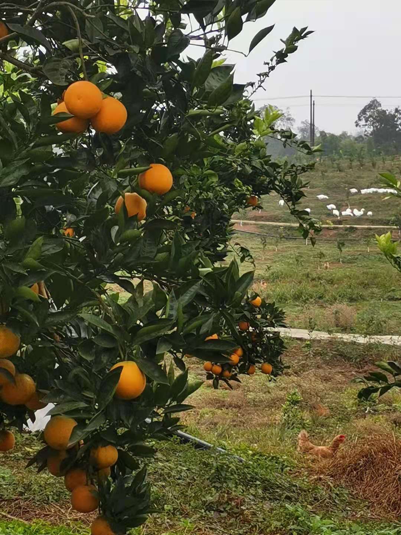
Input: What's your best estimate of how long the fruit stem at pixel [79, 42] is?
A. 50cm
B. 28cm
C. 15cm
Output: C. 15cm
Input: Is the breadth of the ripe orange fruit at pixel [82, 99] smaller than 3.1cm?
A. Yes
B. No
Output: B. No
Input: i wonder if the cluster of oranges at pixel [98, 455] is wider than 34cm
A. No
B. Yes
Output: A. No
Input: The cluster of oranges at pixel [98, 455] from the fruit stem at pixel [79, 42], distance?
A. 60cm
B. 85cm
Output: B. 85cm
